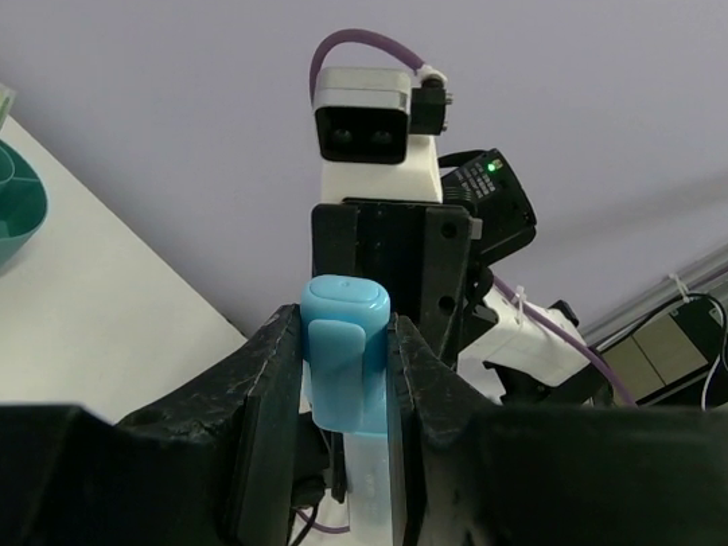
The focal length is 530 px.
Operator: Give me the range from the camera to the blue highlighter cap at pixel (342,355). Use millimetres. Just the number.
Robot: 135
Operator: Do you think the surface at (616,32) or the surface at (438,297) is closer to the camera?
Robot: surface at (438,297)
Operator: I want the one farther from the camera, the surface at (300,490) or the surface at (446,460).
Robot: surface at (300,490)
